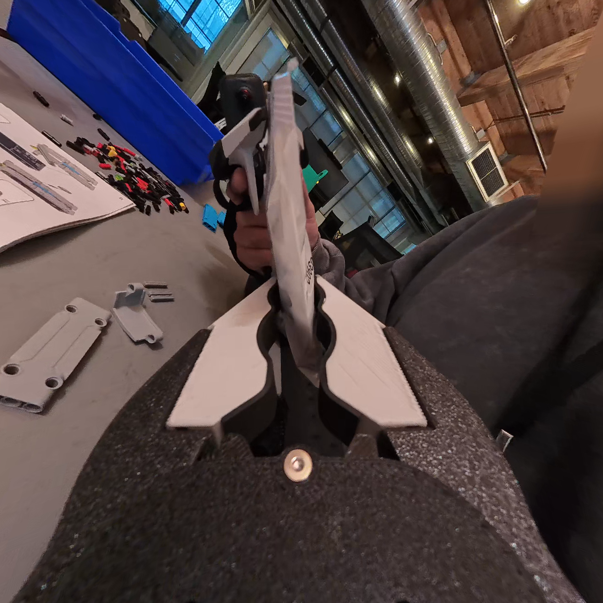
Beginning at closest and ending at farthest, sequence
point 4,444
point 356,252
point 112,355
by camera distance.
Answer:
point 4,444 → point 112,355 → point 356,252

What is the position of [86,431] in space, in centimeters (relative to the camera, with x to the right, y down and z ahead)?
(-11.0, 6.6, 13.0)

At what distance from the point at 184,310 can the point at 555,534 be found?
0.330 meters

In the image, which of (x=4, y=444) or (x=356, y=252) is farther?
(x=356, y=252)

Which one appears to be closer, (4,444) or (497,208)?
(4,444)

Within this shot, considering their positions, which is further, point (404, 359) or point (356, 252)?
point (356, 252)

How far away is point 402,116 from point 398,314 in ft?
19.459

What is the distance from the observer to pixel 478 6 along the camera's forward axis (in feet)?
8.881

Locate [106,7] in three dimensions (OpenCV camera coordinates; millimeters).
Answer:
(-874, -1316, 1133)

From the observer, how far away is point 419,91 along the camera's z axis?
124.65 inches

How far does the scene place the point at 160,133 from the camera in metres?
0.401

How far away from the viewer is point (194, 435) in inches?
2.39

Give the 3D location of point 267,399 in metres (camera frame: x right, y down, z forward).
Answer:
(-0.010, 0.027, 0.071)

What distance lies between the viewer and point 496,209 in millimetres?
347

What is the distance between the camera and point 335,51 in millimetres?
4639

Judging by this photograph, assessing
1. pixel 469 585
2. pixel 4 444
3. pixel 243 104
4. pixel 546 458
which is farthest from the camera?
pixel 243 104

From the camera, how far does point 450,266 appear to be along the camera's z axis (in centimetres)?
33.8

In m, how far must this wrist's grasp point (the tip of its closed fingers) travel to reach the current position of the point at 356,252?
1.505

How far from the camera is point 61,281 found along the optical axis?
0.564 ft

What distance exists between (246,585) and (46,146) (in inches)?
14.56

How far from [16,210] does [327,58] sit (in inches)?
266.23

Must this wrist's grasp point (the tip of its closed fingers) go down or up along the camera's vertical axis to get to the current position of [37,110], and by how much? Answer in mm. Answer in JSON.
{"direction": "up", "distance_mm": 197}

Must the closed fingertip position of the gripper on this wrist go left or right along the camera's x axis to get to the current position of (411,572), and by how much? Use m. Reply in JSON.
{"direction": "right", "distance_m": 0.017}

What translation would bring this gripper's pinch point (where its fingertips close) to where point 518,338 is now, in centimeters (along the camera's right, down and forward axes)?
(20.4, 4.9, 8.5)

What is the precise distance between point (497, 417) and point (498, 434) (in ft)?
0.044

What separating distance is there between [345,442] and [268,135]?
0.379ft

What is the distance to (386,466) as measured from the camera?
0.169ft
